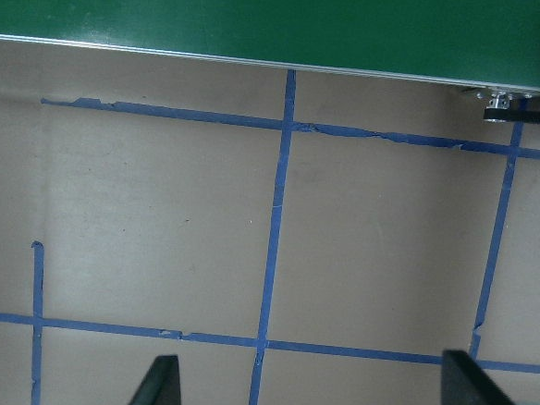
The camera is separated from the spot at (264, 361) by 48.1 cm.
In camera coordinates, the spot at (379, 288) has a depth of 46.8 cm.
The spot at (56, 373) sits 48.3 cm from the camera.
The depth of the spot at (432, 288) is 46.8 cm.
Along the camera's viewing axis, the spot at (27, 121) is 44.0 cm out.
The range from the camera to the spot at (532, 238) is 45.9 cm.
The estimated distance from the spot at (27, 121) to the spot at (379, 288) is 40.7 cm.
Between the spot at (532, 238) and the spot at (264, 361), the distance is 32.1 cm.
